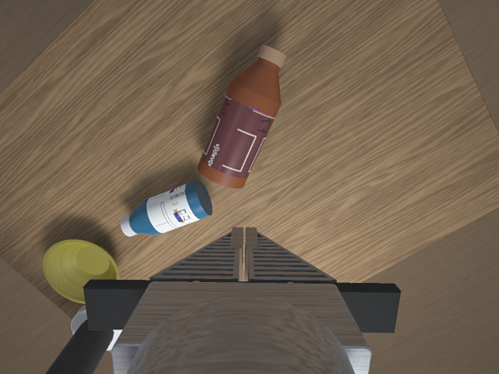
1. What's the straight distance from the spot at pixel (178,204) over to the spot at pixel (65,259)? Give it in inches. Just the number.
9
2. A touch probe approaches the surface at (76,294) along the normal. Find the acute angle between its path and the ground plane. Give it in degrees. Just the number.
35
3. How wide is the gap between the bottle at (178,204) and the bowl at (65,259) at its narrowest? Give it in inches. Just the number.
2
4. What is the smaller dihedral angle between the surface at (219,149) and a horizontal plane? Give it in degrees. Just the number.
25
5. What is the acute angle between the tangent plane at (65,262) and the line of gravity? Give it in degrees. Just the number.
43
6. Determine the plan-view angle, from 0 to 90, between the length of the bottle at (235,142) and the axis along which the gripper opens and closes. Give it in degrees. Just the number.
68
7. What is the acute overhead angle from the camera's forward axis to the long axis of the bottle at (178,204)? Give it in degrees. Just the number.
65
